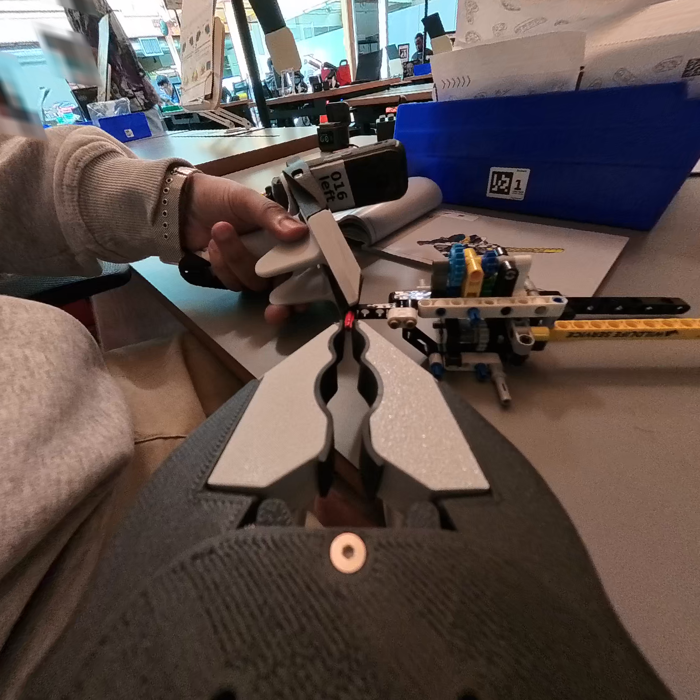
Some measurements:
Tell me the distance from the viewpoint to the point at (431, 452). 2.8 in, roughly.
How much distance lies between the point at (440, 236) and the point at (602, 330), point to point? I get 7.4 in.
Given 3 in, is the point at (602, 330) nearer the camera than that? No.
how far away is the point at (440, 236) from the camera in this shot The camera is 11.8 in from the point at (440, 236).
